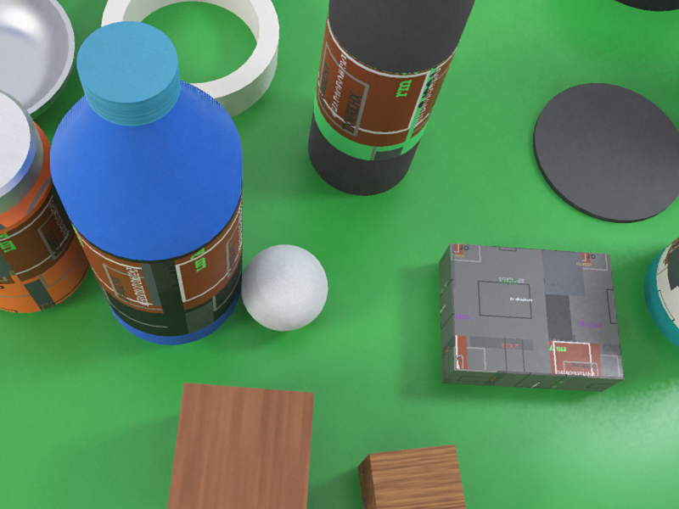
<question>Please determine whether the bottle at (152,187) is closer to the camera than the ball at (284,288).</question>
<answer>yes</answer>
<question>What's the as-the-crow-flies distance from the surface at (558,326) to the coaster at (608,153), in mm? Tell me briefly.</question>
<answer>Estimated: 129 mm.</answer>
<question>distance from camera to the box at (528,318), in mm? Answer in a sentence.</question>
<answer>It's 399 mm away.</answer>
<question>From the camera's point of view, is the surface at (613,190) or the surface at (558,326) farther away? Tell me briefly.</question>
<answer>The surface at (613,190).</answer>
<question>what is distance of the coaster at (608,153) to the camera
Report lengths in mm. Answer in a sentence.</question>
<answer>I'd say 472 mm.</answer>
